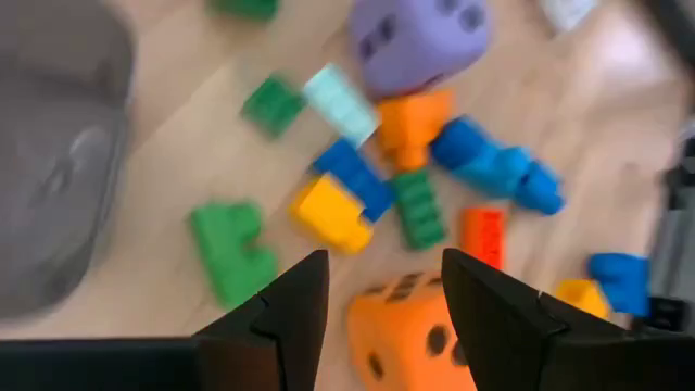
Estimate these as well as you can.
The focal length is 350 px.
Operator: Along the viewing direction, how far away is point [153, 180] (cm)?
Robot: about 22.2 centimetres
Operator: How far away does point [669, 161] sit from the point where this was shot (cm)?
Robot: about 51.4 centimetres
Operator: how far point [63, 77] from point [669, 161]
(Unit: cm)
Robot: about 71.2 centimetres
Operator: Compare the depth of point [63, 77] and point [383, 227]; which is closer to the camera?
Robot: point [63, 77]
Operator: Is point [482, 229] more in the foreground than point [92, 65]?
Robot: no
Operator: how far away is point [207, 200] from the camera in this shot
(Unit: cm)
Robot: about 23.4 centimetres
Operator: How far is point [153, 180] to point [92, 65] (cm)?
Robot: about 7.8 centimetres
